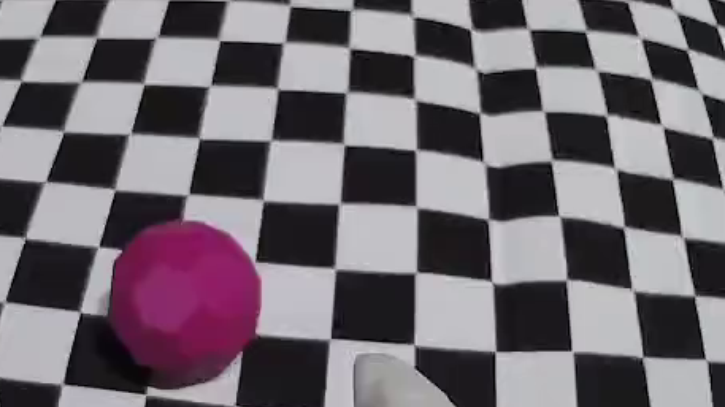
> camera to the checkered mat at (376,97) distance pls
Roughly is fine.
10 inches
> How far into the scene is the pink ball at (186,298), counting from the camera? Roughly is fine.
7 inches
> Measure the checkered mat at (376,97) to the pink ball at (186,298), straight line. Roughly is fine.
4 inches
